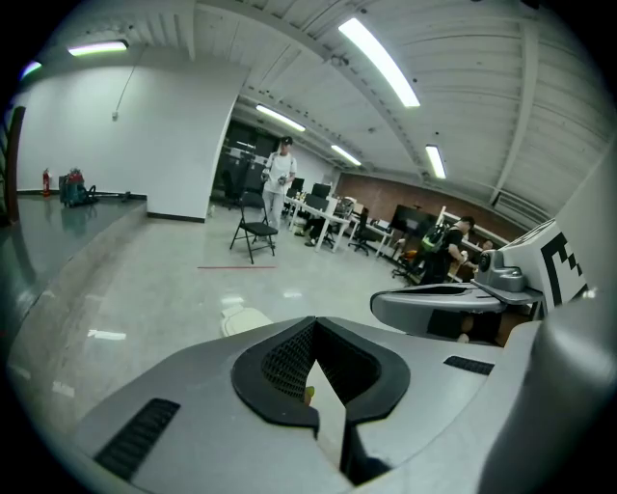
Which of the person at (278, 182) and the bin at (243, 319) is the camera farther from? The person
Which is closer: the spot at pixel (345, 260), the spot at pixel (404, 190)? The spot at pixel (345, 260)
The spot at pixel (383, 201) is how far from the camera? Approx. 4.56 metres
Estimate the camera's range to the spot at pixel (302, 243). Approx. 2.94 metres
